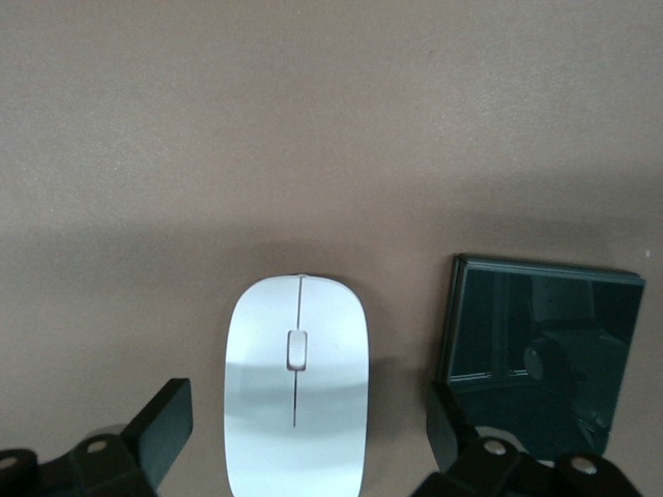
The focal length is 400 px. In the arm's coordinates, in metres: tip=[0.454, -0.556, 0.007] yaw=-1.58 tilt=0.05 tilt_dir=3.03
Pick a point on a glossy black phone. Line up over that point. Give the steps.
Glossy black phone: at (539, 335)
Where the gripper would land: (309, 404)
Error right in the picture: about 0.092 m
Error up in the picture: about 0.027 m
Picture right, in the arm's axes = (cos(yaw), sin(yaw)) = (cos(-1.58), sin(-1.58)) = (-0.009, -1.000)
Picture up, in the arm's axes = (-sin(yaw), cos(yaw)) = (1.000, -0.009)
Move = error right * picture right + error up * picture up = 0.092 * (-0.009, -1.000) + 0.027 * (1.000, -0.009) = (0.026, -0.092) m
New position = tip + move = (0.454, -0.556) + (0.026, -0.092) = (0.480, -0.648) m
Distance to move = sqrt(0.026^2 + (-0.092)^2) = 0.096 m
Lined up to begin with (within 0.02 m)? 0.096 >= 0.02, so no
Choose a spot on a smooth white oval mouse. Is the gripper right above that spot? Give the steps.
Smooth white oval mouse: at (297, 386)
Where the gripper would land: (309, 404)
Error right in the picture: about -0.003 m
Error up in the picture: about 0.013 m
Picture right, in the arm's axes = (cos(yaw), sin(yaw)) = (cos(-1.58), sin(-1.58)) = (-0.009, -1.000)
Picture up, in the arm's axes = (-sin(yaw), cos(yaw)) = (1.000, -0.009)
Move = error right * picture right + error up * picture up = -0.003 * (-0.009, -1.000) + 0.013 * (1.000, -0.009) = (0.013, 0.003) m
New position = tip + move = (0.454, -0.556) + (0.013, 0.003) = (0.467, -0.553) m
Distance to move = sqrt(0.013^2 + 0.003^2) = 0.013 m
Lined up (within 0.02 m)? 0.013 < 0.02, so yes
